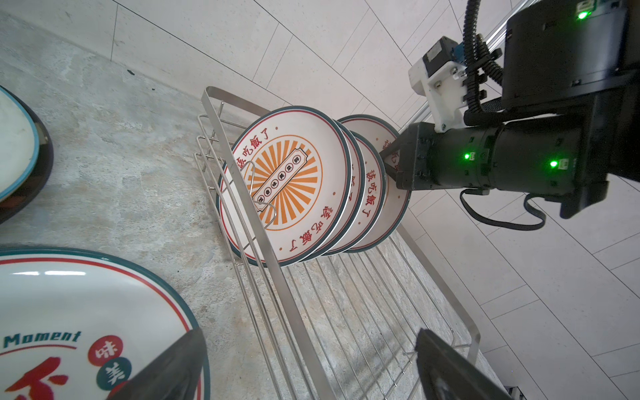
Placing a thin print of this photo face up on a lightbox and looking down, which side would the plate @ 92,317 appear on: left or right?
[A] left [B] right
Answer:
[A] left
If I pad the canvas so the plate @ 92,317 ends up centred, which side needs the extra padding, left or right?
[A] right [B] left
Answer:
[B] left
